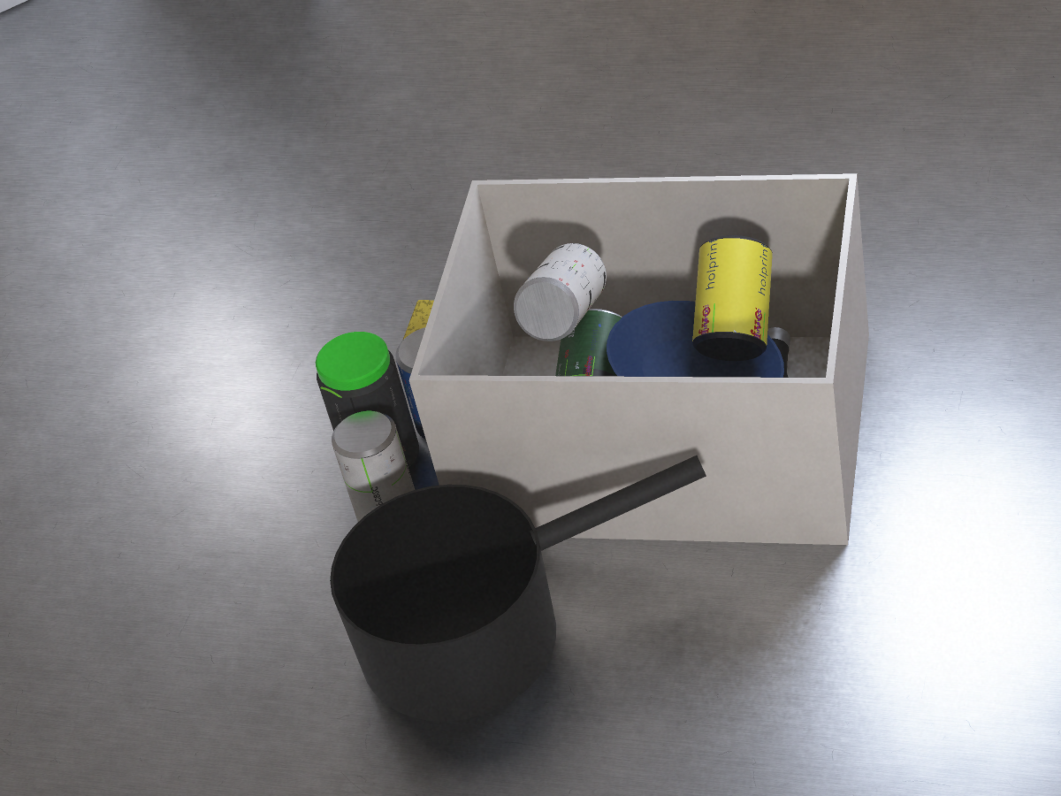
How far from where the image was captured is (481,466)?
2038 millimetres

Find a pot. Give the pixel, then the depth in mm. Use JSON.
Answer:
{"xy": [458, 588], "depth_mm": 2061}

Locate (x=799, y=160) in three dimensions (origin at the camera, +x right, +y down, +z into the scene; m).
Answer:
(0.319, -0.281, 2.461)

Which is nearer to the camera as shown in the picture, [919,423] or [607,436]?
[607,436]

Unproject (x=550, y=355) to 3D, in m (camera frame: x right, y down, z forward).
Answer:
(0.022, -0.047, 2.286)

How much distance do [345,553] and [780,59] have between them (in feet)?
3.225

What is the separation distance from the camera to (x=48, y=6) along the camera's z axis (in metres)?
3.004

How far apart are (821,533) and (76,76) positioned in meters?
1.363

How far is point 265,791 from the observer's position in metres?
1.927

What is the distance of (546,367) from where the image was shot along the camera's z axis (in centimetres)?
227.2

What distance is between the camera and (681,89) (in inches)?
102.41

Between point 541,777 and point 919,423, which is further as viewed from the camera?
point 919,423

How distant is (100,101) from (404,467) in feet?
3.151

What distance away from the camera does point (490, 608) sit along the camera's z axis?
2036mm

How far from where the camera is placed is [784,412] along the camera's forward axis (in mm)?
1909

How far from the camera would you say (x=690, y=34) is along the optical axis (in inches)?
105.68

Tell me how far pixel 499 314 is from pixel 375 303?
206mm
